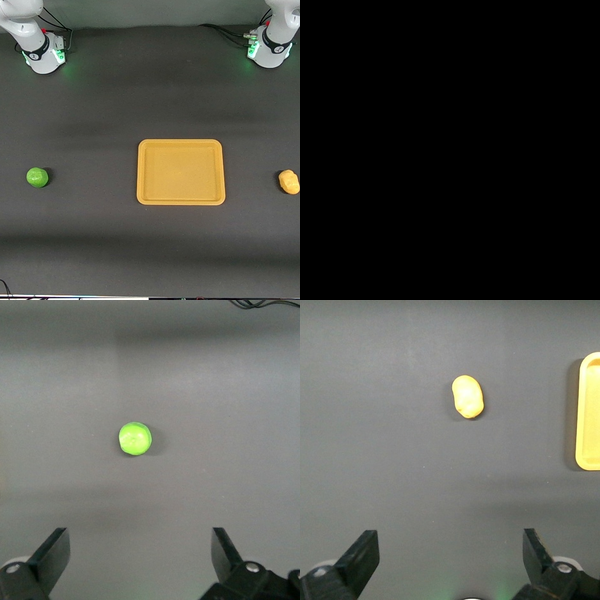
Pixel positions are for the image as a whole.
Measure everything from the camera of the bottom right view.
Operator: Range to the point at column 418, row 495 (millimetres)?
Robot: Approx. 627 mm.
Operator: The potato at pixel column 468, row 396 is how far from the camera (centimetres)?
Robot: Approx. 52.9 cm.
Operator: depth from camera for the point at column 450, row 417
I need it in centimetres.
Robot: Approx. 58.8 cm.
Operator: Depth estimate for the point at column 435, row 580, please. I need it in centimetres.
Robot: Approx. 66.4 cm.
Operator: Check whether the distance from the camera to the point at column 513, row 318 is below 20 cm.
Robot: No.
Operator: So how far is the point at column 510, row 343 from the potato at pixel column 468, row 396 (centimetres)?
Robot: Approx. 15.9 cm.
